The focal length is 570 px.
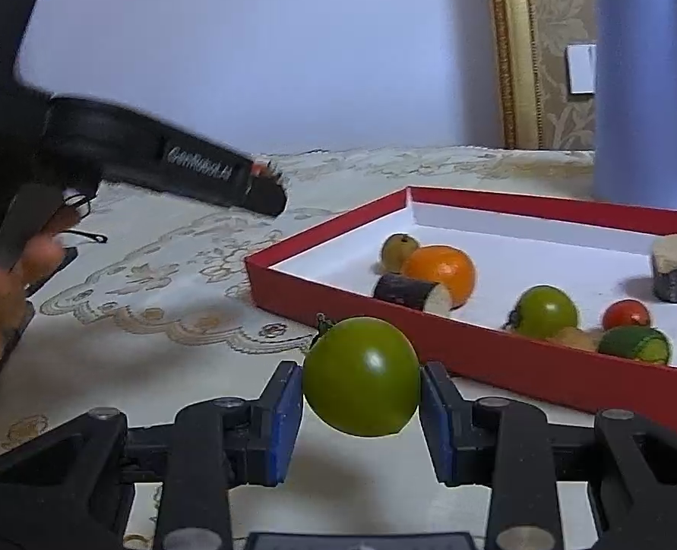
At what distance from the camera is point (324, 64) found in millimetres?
1131

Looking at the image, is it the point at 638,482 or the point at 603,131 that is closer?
the point at 638,482

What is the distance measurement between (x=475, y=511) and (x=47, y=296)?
1.383 ft

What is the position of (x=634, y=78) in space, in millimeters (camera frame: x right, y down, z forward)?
(252, -165, 416)

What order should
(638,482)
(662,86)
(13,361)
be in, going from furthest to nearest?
(662,86) → (13,361) → (638,482)

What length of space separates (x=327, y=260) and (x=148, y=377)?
0.172 meters

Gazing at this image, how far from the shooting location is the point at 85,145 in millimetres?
166

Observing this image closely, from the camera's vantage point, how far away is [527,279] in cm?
36.2

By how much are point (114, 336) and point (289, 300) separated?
0.424ft

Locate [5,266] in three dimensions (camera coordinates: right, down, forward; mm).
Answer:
(-124, -2, 186)

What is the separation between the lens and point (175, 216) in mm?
663

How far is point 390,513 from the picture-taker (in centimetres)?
19.9

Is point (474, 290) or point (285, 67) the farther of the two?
point (285, 67)

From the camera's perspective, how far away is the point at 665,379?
0.631 feet

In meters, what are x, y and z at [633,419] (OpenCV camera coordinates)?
(0.048, 0.025, 0.083)

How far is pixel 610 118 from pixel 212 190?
0.403m

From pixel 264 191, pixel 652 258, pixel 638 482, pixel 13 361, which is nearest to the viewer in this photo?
pixel 638 482

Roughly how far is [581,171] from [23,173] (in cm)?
59.7

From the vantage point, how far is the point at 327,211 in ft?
1.948

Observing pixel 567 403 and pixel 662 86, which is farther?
pixel 662 86

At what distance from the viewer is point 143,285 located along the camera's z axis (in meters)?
0.455

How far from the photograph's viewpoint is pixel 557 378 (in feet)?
0.754

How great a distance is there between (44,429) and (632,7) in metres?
0.528
